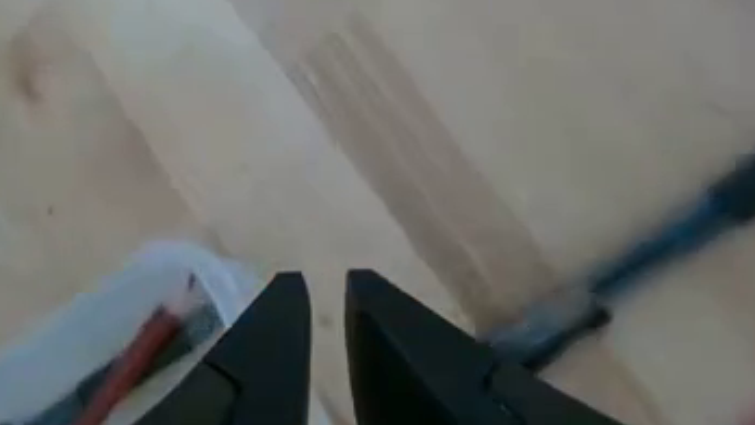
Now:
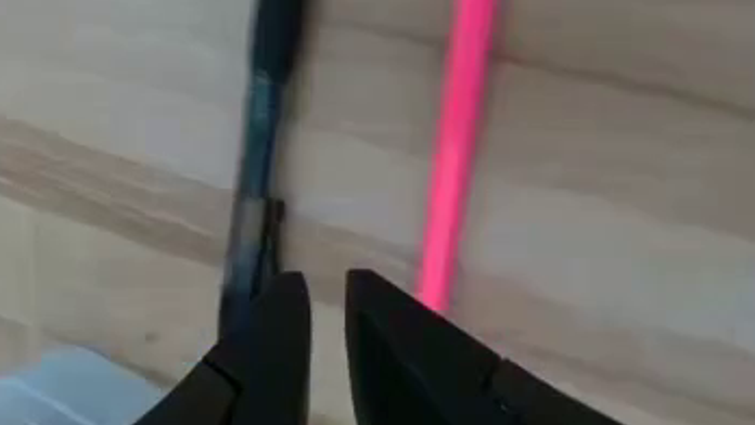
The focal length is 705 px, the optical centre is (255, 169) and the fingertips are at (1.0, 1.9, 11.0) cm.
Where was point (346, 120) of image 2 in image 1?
[720, 295]
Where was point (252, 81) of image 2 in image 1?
[701, 204]
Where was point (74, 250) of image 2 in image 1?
[326, 187]
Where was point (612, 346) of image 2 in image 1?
out of view
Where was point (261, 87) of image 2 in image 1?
[702, 217]
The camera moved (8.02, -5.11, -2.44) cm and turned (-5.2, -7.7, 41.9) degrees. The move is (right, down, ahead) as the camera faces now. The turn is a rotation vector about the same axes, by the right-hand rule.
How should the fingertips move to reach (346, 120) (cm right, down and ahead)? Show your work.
In image 1: (720, 295)
Lens distortion: small
Corrected for the turn = (720, 295) rotated by (5.2, 7.7, -41.9) degrees = (805, -172)
Shift in x = 805 - 346 = 459 px
Pixels from centre = 805 - 255 = 550 px
Depth = (focal length * move right - pixels from centre * move ahead) / shift = (705 * 8.02 - 550 * (-2.44)) / 459 = (5654.1 - (-1342)) / 459 = 6996.1 / 459 = 15.2 cm
Right of the camera = (x - centre x) * depth / focal length = (346 - 255) * 15.2 / 705 = 2.0 cm
Down from the camera = (y - centre y) * depth / focal length = (120 - 169) * 15.2 / 705 = -1.1 cm
From the fingertips = (right, down, depth) - fingertips = (2.0, -1.1, 15.2) - (1.0, 1.9, 11.0) = (1.0, -3.0, 4.2) cm
Between the fingers? no
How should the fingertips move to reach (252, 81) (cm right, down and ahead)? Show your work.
In image 1: (701, 204)
Lens distortion: small
Corrected for the turn = (701, 204) rotated by (5.2, 7.7, -41.9) degrees = (721, -234)
Shift in x = 721 - 252 = 469 px
Pixels from centre = 721 - 255 = 466 px
Depth = (focal length * move right - pixels from centre * move ahead) / shift = (705 * 8.02 - 466 * (-2.44)) / 469 = (5654.1 - (-1137.04)) / 469 = 6791.14 / 469 = 14.5 cm
Right of the camera = (x - centre x) * depth / focal length = (252 - 255) * 14.5 / 705 = -0.1 cm
Down from the camera = (y - centre y) * depth / focal length = (81 - 169) * 14.5 / 705 = -1.8 cm
From the fingertips = (right, down, depth) - fingertips = (-0.1, -1.8, 14.5) - (1.0, 1.9, 11.0) = (-1.1, -3.7, 3.5) cm
Between the fingers? no
